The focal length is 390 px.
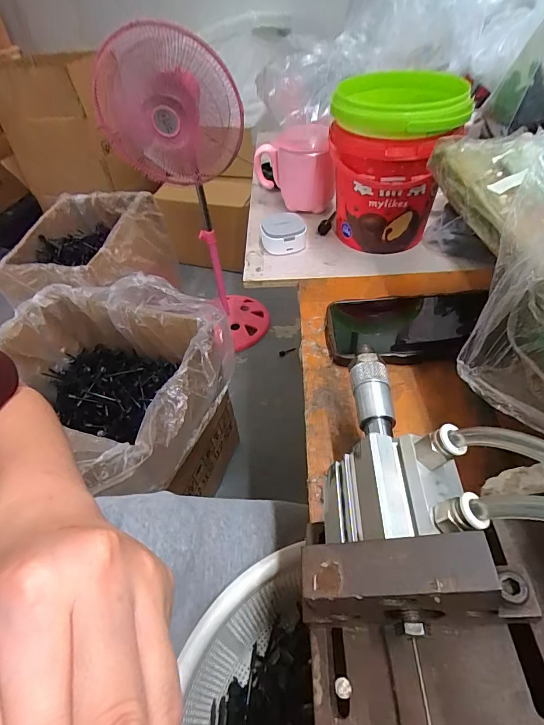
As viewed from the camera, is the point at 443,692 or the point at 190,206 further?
the point at 190,206

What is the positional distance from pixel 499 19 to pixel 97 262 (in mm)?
954

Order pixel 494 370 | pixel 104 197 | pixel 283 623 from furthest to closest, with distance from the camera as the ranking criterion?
pixel 104 197
pixel 283 623
pixel 494 370

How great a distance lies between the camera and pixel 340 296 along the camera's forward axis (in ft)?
1.31

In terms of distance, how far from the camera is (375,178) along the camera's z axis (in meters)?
0.39

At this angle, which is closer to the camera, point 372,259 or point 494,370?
point 494,370

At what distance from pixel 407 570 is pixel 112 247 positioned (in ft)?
3.56

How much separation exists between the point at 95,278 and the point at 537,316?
3.300 ft

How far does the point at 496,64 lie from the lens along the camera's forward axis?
530 millimetres

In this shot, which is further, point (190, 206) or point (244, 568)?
point (190, 206)

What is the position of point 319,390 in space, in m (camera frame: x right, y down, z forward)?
(0.040, 0.024, 0.329)

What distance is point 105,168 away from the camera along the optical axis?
148.0 centimetres

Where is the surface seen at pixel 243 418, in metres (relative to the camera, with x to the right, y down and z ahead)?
(-0.085, 0.164, 1.136)

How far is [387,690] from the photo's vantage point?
0.18 m

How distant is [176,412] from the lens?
649 mm

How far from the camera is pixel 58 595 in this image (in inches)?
4.48

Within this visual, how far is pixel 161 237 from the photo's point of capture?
4.008 feet

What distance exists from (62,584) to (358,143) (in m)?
0.41

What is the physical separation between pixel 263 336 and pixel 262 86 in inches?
35.49

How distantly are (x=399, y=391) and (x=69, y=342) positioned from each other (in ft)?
2.94

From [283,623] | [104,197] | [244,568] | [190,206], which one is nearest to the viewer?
[244,568]

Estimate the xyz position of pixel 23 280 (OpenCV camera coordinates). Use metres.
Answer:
(-0.652, -0.215, 1.014)

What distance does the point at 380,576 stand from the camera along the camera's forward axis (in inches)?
5.68
